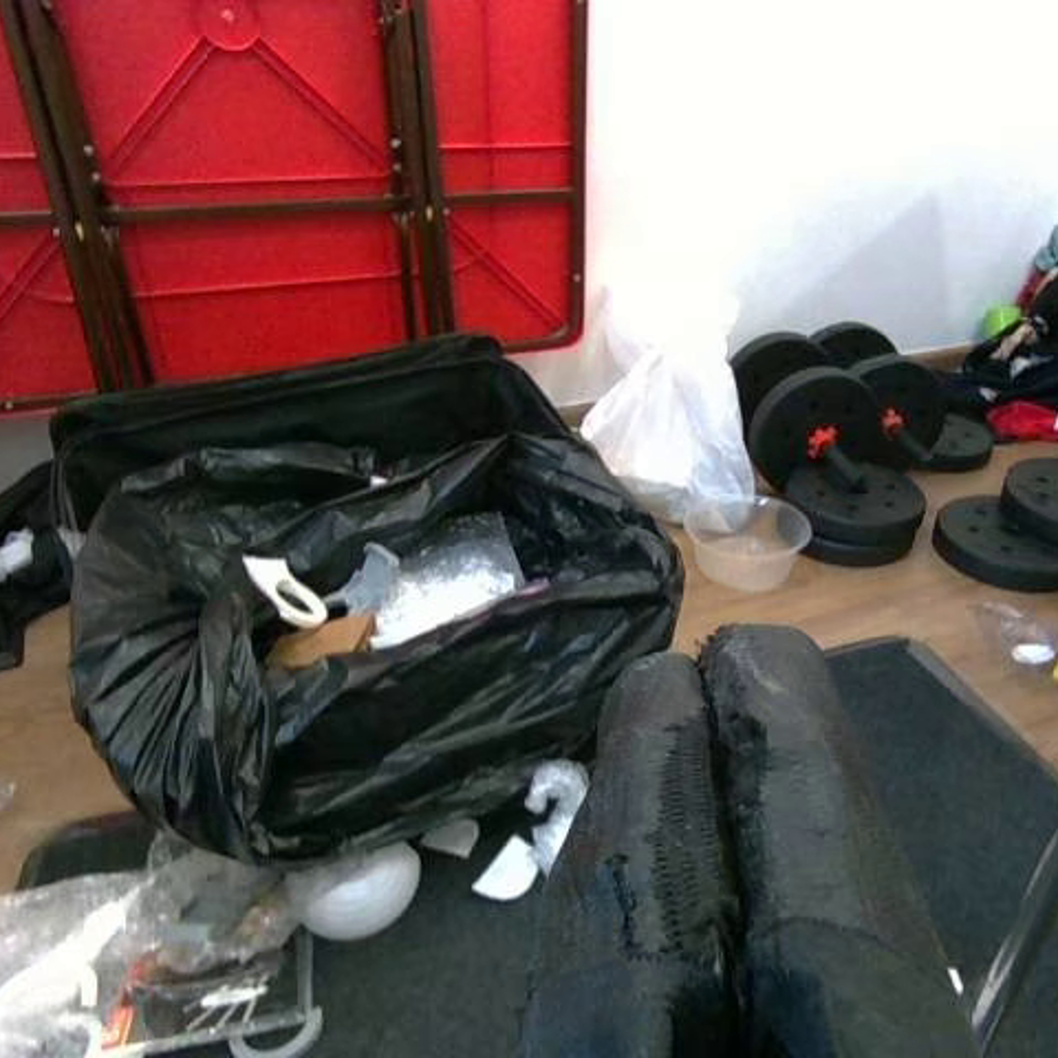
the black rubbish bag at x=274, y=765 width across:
19.2 inches.
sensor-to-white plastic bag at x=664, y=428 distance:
49.9 inches.
